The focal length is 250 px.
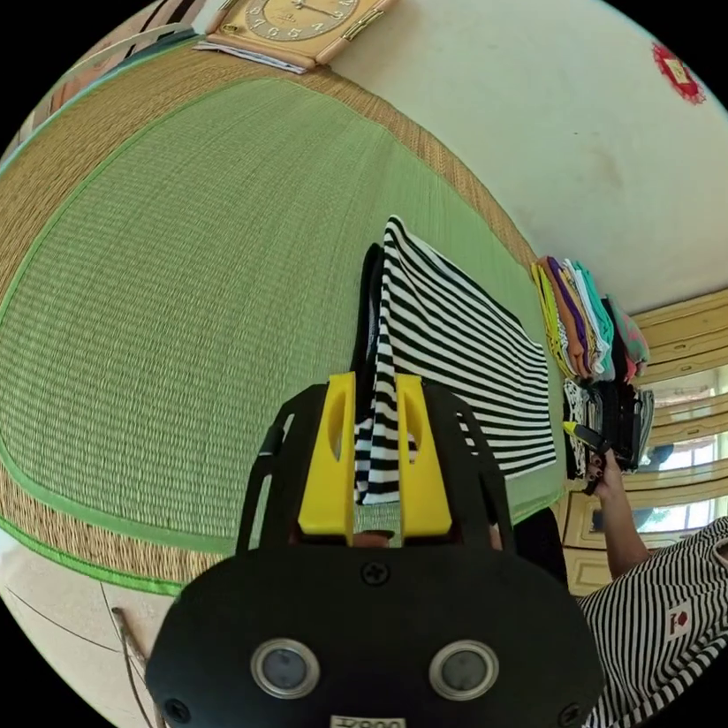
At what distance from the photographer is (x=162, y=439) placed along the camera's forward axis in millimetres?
154

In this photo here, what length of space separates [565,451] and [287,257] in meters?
1.085

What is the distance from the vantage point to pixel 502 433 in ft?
1.418

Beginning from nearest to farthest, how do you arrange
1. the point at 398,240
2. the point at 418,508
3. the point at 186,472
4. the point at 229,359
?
the point at 418,508 < the point at 186,472 < the point at 229,359 < the point at 398,240

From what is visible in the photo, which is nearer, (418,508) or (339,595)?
(339,595)

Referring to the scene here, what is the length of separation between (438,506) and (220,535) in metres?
0.198

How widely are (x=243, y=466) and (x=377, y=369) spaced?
16.4cm

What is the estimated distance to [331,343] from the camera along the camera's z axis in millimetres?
268

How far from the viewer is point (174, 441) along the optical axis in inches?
6.30

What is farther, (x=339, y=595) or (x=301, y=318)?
(x=301, y=318)

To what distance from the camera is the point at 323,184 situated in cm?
31.9

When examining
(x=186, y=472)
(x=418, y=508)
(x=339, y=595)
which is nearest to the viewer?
(x=339, y=595)

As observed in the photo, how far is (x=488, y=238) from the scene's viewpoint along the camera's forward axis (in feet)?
2.095

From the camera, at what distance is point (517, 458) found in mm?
453

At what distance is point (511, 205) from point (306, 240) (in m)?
1.039

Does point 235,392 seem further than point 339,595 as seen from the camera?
Yes

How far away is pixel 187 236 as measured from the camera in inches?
7.84

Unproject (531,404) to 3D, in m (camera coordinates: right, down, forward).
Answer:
(0.439, 0.098, 0.557)

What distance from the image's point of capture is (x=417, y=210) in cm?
44.1

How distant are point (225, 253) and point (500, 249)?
779 mm

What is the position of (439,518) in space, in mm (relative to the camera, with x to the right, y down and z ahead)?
(21, 43, 59)

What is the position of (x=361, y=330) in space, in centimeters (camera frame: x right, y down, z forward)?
(-0.3, -3.8, 28.5)

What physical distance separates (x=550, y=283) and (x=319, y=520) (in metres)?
1.185
